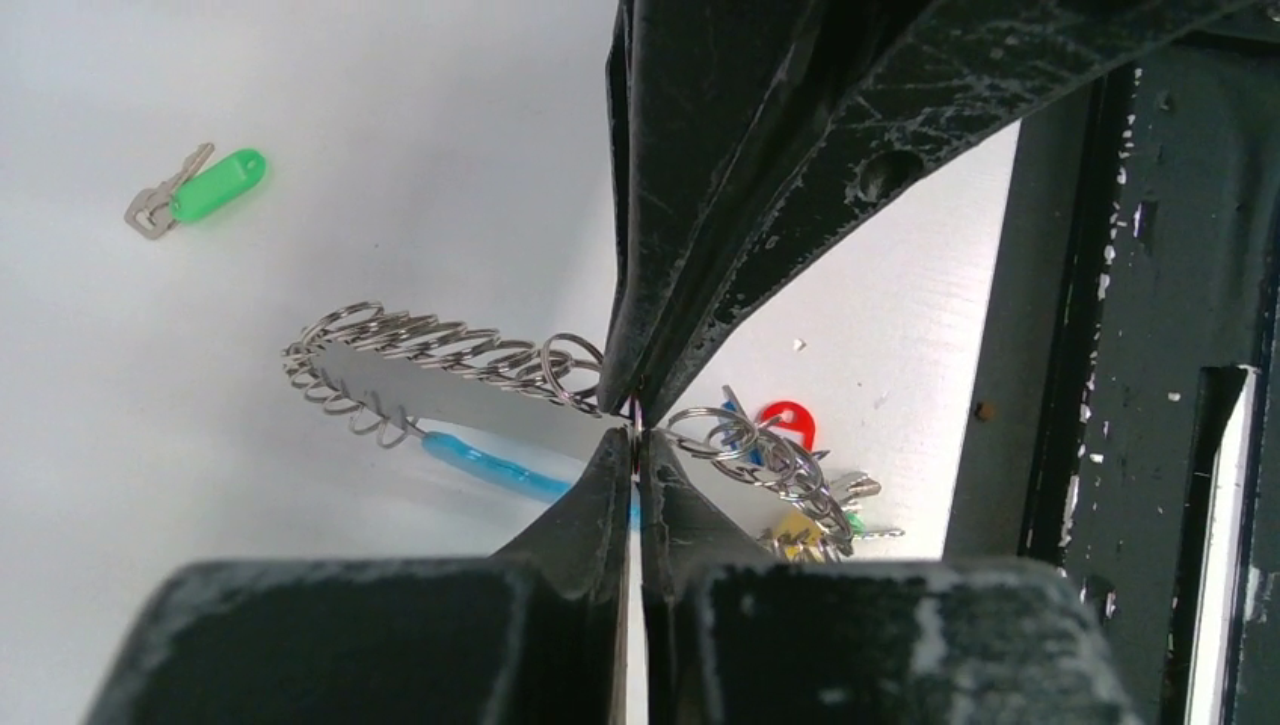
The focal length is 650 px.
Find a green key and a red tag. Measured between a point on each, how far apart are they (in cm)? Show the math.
Green key: pixel (233, 174), depth ≈ 30.1 cm
Red tag: pixel (797, 419), depth ≈ 26.0 cm
Difference across the image ≈ 27.6 cm
Depth difference = 30.1 − 26.0 = 4.1 cm
Distance = √(difference across the image² + depth difference²) = √(27.6² + 4.1²) = 27.9 cm
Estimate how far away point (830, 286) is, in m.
0.270
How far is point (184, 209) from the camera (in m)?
0.300
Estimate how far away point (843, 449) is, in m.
0.257
